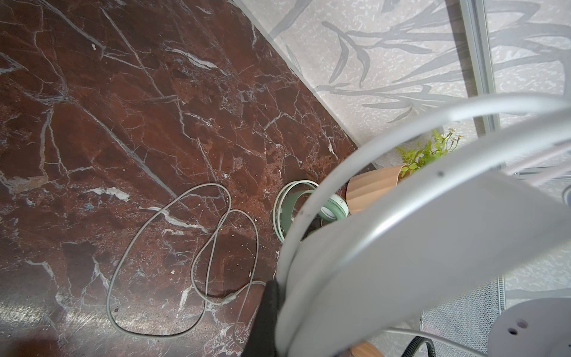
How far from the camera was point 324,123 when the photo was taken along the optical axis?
0.677 meters

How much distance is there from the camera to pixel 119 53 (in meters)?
0.330

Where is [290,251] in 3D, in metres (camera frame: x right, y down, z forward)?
(0.003, 0.029, 0.084)

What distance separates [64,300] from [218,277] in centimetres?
22.1

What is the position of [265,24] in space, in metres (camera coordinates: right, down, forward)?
(-0.052, -0.383, 0.536)

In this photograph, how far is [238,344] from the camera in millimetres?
438

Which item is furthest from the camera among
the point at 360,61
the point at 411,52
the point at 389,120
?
the point at 389,120

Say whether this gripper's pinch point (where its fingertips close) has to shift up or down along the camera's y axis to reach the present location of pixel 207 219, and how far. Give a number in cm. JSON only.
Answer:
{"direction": "down", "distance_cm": 2.8}

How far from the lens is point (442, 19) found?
1.375 feet

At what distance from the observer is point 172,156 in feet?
1.223

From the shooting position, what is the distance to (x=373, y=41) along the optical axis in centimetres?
49.8

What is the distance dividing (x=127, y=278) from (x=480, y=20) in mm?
746

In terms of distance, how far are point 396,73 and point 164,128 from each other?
58.7 cm

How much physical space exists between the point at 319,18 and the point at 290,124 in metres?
0.247

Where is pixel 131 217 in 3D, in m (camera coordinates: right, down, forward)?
(-0.252, 0.061, 0.328)

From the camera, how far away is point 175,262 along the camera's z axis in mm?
367

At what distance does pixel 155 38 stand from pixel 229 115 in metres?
0.177

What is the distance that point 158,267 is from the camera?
0.350m

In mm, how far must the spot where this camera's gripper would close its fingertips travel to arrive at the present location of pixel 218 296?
392

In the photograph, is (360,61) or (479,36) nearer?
(479,36)

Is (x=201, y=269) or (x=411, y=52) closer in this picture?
(x=201, y=269)

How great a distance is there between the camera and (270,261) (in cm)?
50.4

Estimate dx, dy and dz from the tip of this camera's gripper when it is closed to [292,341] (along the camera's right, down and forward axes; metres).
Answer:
(0.003, -0.003, -0.031)

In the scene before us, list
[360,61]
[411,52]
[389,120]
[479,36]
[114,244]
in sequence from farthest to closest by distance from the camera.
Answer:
[389,120] > [360,61] > [411,52] > [479,36] > [114,244]

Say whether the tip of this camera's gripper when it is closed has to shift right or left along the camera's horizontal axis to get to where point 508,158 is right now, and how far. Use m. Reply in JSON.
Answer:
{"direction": "right", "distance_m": 0.054}

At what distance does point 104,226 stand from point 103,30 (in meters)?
0.290

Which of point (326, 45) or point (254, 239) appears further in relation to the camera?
point (326, 45)
